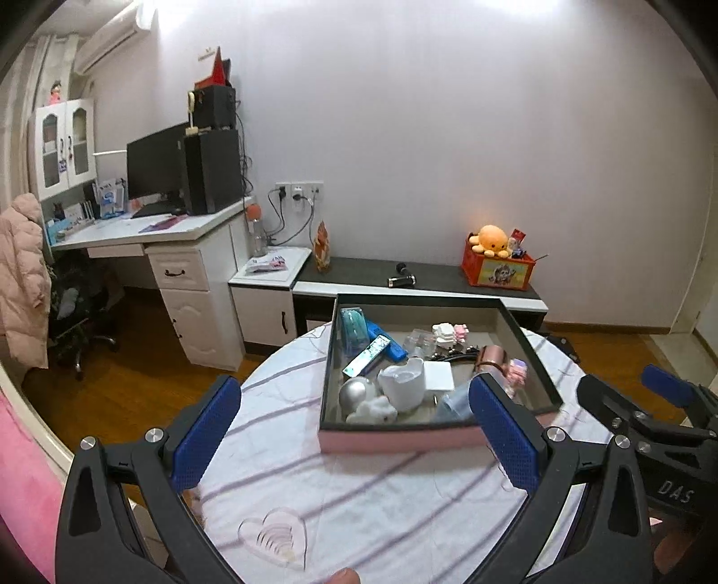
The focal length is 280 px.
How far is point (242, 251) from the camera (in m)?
1.25
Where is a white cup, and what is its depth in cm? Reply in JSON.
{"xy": [404, 382], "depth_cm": 28.9}
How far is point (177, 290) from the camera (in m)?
1.00
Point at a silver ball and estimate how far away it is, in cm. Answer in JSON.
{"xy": [356, 392], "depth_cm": 28.2}
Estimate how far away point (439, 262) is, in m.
1.39
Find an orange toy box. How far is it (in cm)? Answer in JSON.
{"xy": [498, 267], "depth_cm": 114.0}
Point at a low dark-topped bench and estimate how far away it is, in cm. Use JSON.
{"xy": [422, 274], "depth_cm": 127.9}
